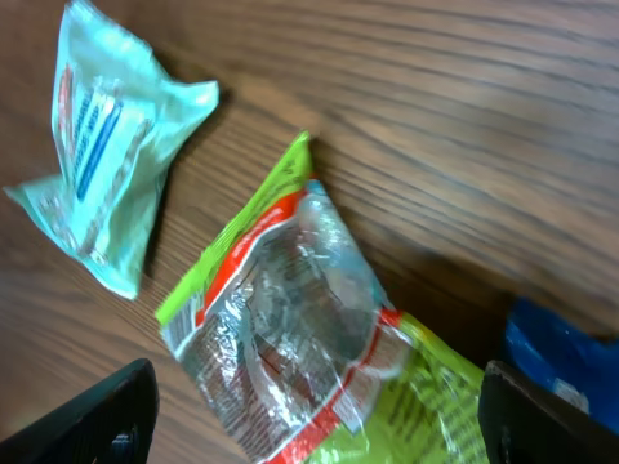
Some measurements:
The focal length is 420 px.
1. Give me the range from the camera to pixel (0,312). In centimeters, please. Digits only.
31.6
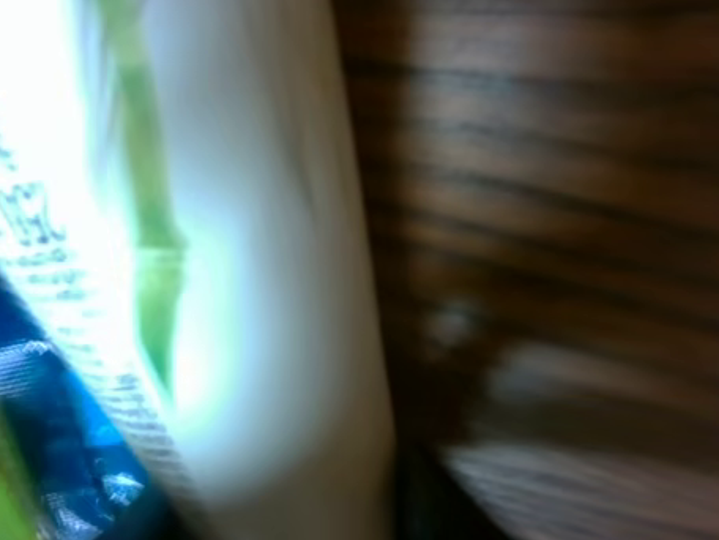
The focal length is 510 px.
2. Give me the range from the camera to pixel (522,321). In centimeters, please. Digits only.
8.4
